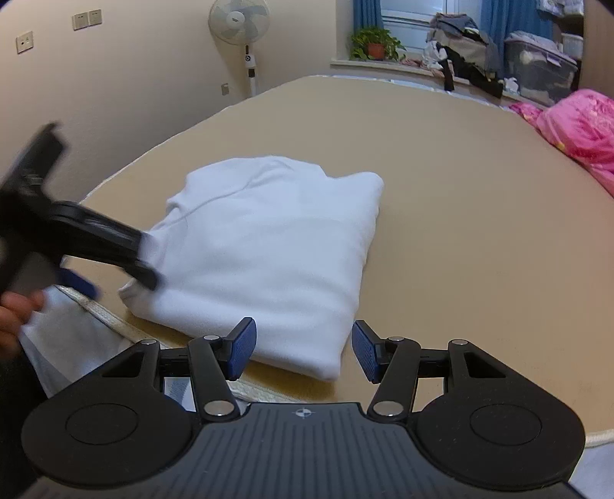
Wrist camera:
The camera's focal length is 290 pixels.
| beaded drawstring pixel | not in view |
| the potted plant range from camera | 178.2 cm |
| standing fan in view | yep |
